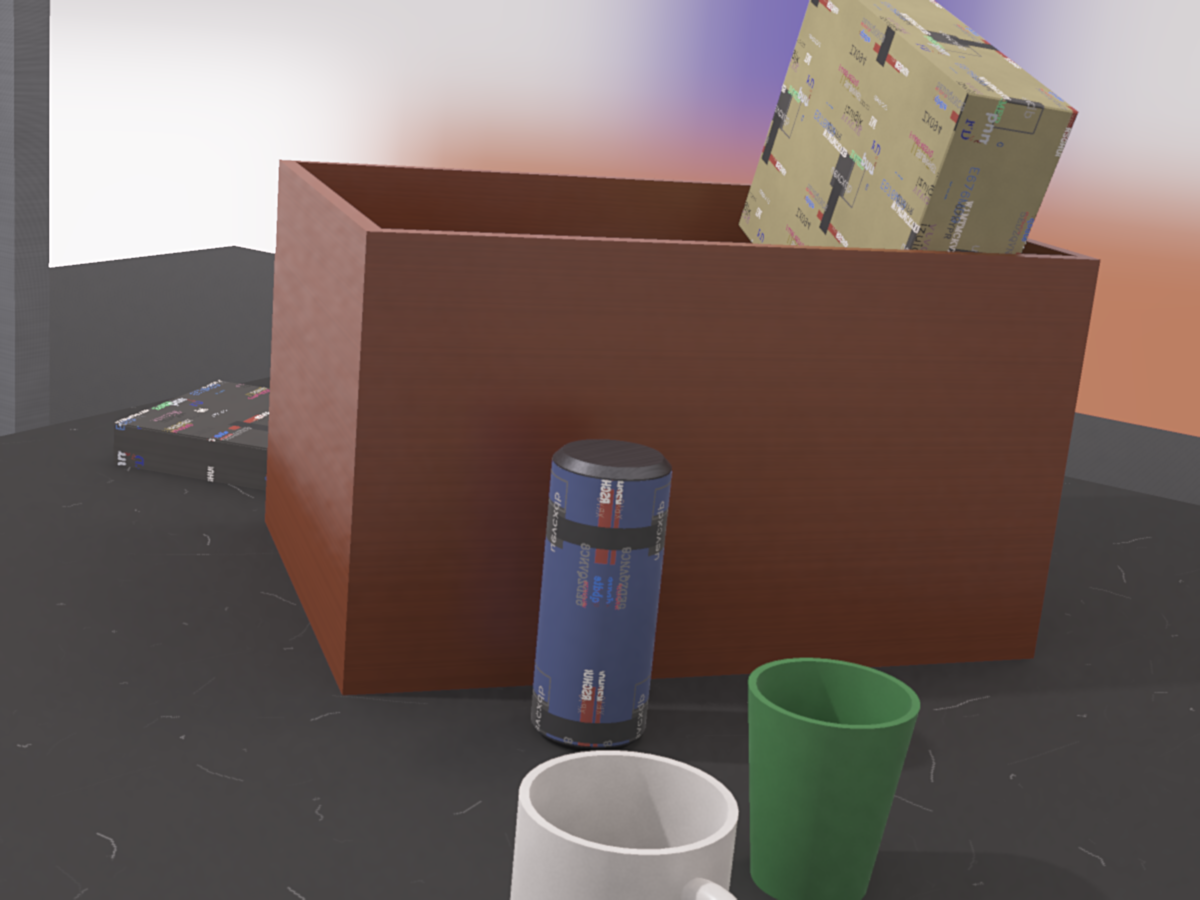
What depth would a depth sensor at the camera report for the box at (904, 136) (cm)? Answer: About 85.0 cm.
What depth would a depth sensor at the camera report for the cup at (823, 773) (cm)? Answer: About 62.1 cm.
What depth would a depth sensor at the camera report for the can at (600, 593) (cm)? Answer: About 73.4 cm.
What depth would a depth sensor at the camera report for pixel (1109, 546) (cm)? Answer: About 113.4 cm.
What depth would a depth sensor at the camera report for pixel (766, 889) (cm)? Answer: About 65.1 cm.
